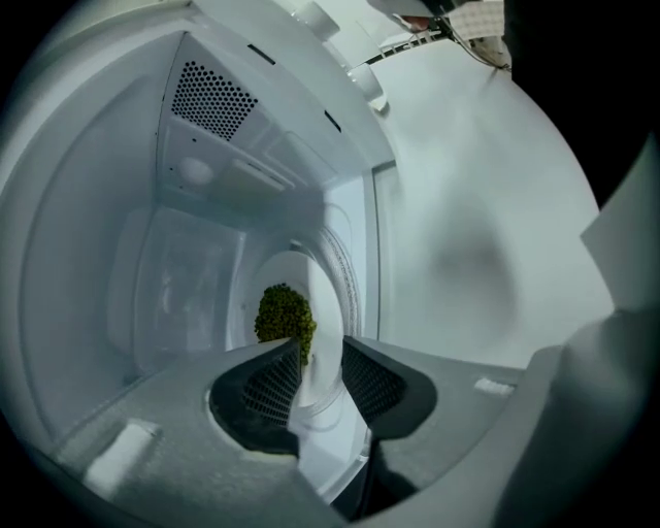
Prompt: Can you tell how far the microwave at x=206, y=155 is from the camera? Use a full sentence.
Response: The range from the camera to the microwave at x=206, y=155 is 110 mm.

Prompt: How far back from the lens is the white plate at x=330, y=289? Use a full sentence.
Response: From the viewpoint of this photo, the white plate at x=330, y=289 is 132 mm away.

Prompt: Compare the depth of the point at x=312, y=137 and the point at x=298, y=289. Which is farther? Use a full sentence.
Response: Comparing the point at x=298, y=289 and the point at x=312, y=137, the more distant object is the point at x=298, y=289.

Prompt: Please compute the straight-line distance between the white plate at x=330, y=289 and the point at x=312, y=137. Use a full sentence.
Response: The white plate at x=330, y=289 and the point at x=312, y=137 are 127 mm apart.

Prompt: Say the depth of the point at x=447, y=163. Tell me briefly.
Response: The camera depth at the point at x=447, y=163 is 141 mm.

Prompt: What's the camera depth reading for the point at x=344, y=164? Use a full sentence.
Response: The estimated depth of the point at x=344, y=164 from the camera is 135 mm.

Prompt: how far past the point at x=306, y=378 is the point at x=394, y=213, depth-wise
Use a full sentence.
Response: From the camera, the point at x=394, y=213 is more distant than the point at x=306, y=378 by 48 mm.

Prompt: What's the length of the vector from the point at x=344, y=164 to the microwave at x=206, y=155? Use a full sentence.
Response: The actual distance between the point at x=344, y=164 and the microwave at x=206, y=155 is close to 136 mm.

